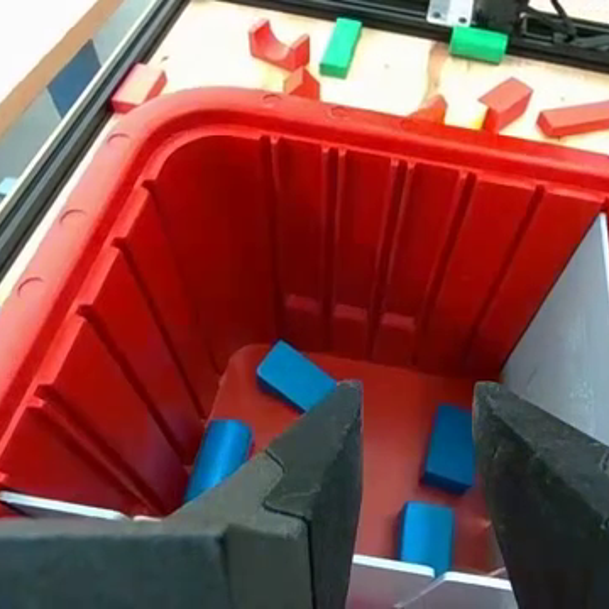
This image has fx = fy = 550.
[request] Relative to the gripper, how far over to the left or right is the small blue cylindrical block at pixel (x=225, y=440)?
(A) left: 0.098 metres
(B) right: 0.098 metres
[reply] (A) left: 0.098 metres
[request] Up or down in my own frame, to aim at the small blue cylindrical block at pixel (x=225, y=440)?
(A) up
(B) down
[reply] (B) down
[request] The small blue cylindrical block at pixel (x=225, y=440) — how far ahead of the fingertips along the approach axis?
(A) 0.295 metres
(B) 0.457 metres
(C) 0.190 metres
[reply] (C) 0.190 metres
